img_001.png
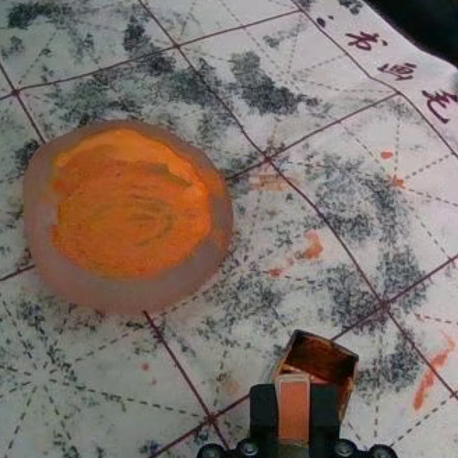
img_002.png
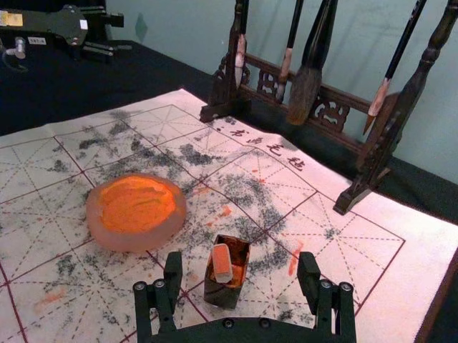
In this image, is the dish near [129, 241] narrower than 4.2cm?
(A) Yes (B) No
B
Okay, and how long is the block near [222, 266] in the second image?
2.5cm
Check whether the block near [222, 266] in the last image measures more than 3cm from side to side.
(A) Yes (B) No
B
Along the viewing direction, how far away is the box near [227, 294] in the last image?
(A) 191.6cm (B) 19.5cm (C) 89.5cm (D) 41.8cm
B
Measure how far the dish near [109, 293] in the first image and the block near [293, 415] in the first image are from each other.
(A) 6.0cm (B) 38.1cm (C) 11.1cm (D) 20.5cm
C
